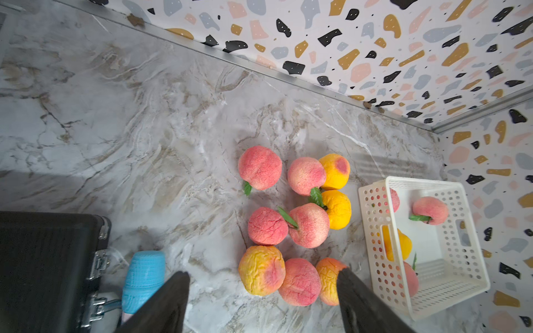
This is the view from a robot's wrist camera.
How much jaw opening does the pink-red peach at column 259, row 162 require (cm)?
Somewhere near 7.1 cm.

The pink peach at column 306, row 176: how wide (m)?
Something like 0.067 m.

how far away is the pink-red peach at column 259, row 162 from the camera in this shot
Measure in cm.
I'd estimate 30.1 cm.

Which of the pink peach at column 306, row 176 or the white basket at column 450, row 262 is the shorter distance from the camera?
Looks like the pink peach.

